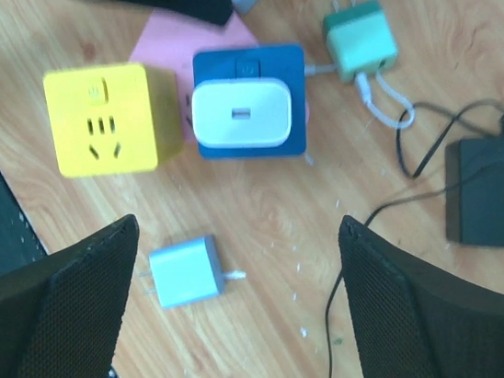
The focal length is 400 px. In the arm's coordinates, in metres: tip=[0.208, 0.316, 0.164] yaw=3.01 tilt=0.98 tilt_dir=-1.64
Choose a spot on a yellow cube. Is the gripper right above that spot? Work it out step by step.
Yellow cube: pixel (112, 104)
Going straight down, the gripper lands at: (265, 220)
Error right in the picture ≈ -0.077 m
Error up in the picture ≈ 0.062 m
Picture right, in the arm's axes = (cos(yaw), sin(yaw)) = (cos(3.01), sin(3.01)) = (-0.991, 0.131)
Picture up, in the arm's axes = (-sin(yaw), cos(yaw)) = (-0.131, -0.991)
Move = error right × picture right + error up × picture up = -0.077 × (-0.991, 0.131) + 0.062 × (-0.131, -0.991) = (0.068, -0.072) m
Goal = tip + move = (0.208, 0.316) + (0.068, -0.072) = (0.276, 0.244) m
Distance to move = √(0.068² + (-0.072)²) = 0.099 m
Lined up (within 0.02 m)? 0.099 ≥ 0.02, so no
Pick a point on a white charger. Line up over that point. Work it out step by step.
White charger: pixel (242, 113)
Going straight down, the gripper lands at: (265, 220)
Error right in the picture ≈ -0.001 m
Error up in the picture ≈ 0.046 m
Picture right, in the arm's axes = (cos(yaw), sin(yaw)) = (cos(3.01), sin(3.01)) = (-0.991, 0.131)
Picture up, in the arm's axes = (-sin(yaw), cos(yaw)) = (-0.131, -0.991)
Move = error right × picture right + error up × picture up = -0.001 × (-0.991, 0.131) + 0.046 × (-0.131, -0.991) = (-0.005, -0.046) m
Goal = tip + move = (0.208, 0.316) + (-0.005, -0.046) = (0.203, 0.270) m
Distance to move = √((-0.005)² + (-0.046)²) = 0.046 m
Lined up before the move (within 0.02 m)? 0.046 ≥ 0.02, so no
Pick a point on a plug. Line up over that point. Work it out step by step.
Plug: pixel (356, 27)
Going straight down, the gripper lands at: (265, 220)
Error right in the picture ≈ 0.064 m
Error up in the picture ≈ 0.132 m
Picture right, in the arm's axes = (cos(yaw), sin(yaw)) = (cos(3.01), sin(3.01)) = (-0.991, 0.131)
Picture up, in the arm's axes = (-sin(yaw), cos(yaw)) = (-0.131, -0.991)
Move = error right × picture right + error up × picture up = 0.064 × (-0.991, 0.131) + 0.132 × (-0.131, -0.991) = (-0.081, -0.122) m
Goal = tip + move = (0.208, 0.316) + (-0.081, -0.122) = (0.127, 0.194) m
Distance to move = √((-0.081)² + (-0.122)²) = 0.146 m
Lined up before the move (within 0.02 m)? 0.146 ≥ 0.02, so no
